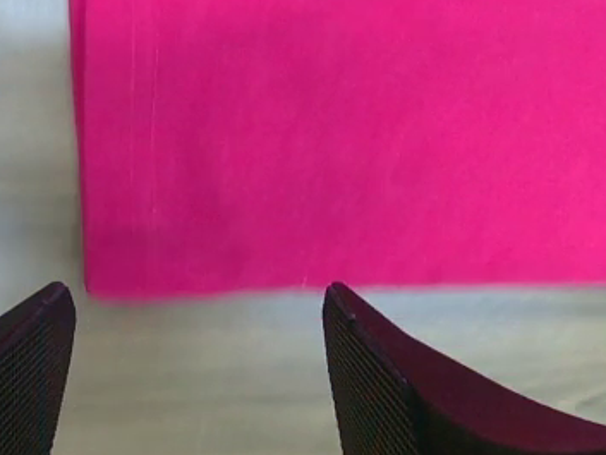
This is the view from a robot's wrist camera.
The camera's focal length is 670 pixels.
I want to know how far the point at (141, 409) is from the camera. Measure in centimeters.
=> 22.2
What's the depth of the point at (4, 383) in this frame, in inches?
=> 3.9
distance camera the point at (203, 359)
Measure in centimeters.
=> 22.4
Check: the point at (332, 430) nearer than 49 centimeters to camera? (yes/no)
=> Yes
